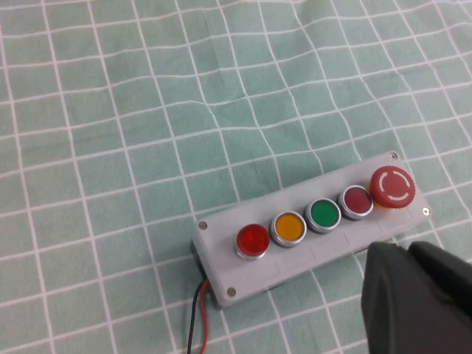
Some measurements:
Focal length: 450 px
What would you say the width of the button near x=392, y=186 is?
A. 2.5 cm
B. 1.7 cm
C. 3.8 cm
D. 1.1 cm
C.

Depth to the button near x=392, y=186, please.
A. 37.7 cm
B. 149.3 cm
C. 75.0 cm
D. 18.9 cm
A.

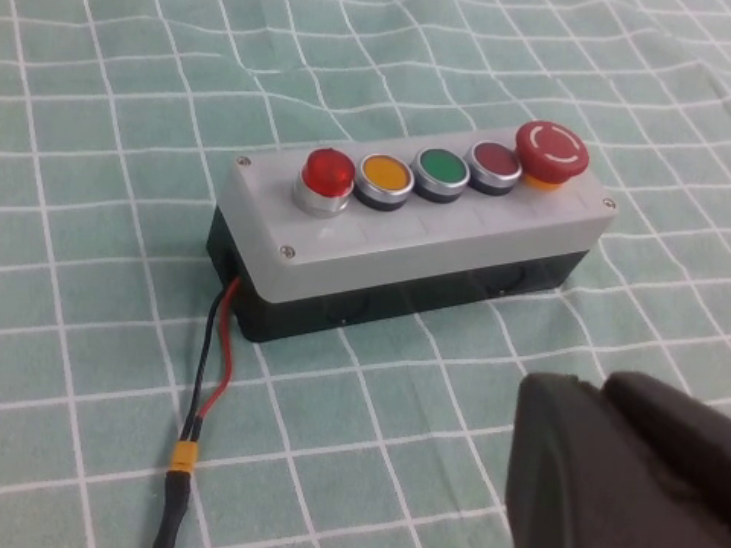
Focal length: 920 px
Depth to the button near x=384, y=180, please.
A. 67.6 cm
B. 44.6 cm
B.

